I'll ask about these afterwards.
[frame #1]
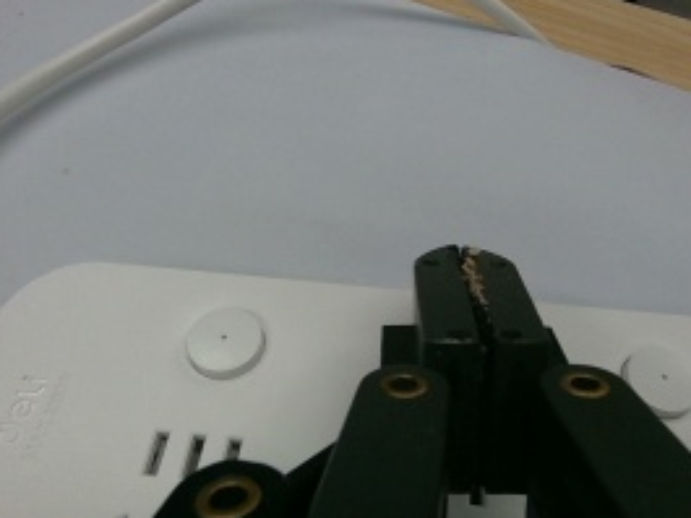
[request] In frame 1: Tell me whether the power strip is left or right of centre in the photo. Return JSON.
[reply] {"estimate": "left"}
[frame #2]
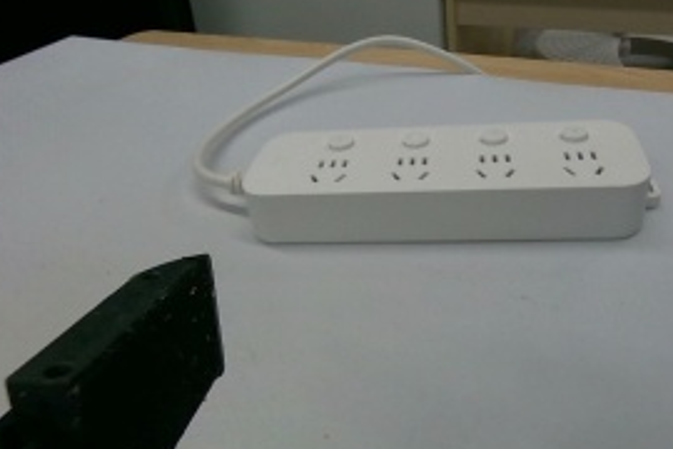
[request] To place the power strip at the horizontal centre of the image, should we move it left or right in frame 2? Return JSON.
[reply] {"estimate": "left"}
